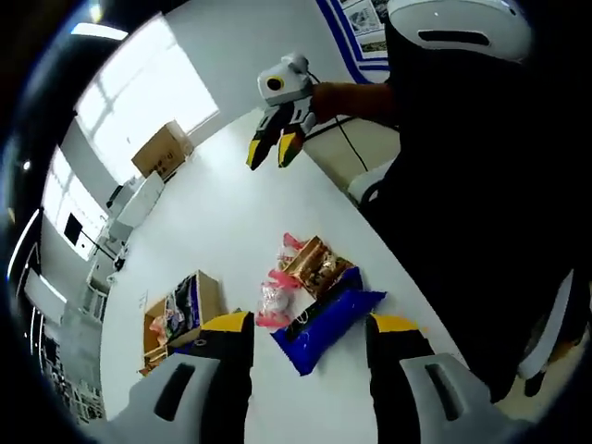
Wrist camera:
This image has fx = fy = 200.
what is distance of the blue packet at x=326, y=326 to the camera
Report lengths in inches.
6.3
How far off is the cardboard box at x=162, y=148 from whoever took this picture in inches?
46.9
Please report the distance between the lens and the gold-brown packet at x=316, y=262. Report lengths in inches.
9.5
Quick sanity check: the surface at x=298, y=228 more than 30 inches out from the camera? Yes or no?
no
The surface at x=252, y=82 closer than 39 inches to the lens? Yes or no?
no
Does the pink packet at x=276, y=301 sit beyond the 15 inches mark from the camera? Yes or no?
no
Estimate the distance between the camera and the surface at x=163, y=277. Report lengths in inches.
15.3
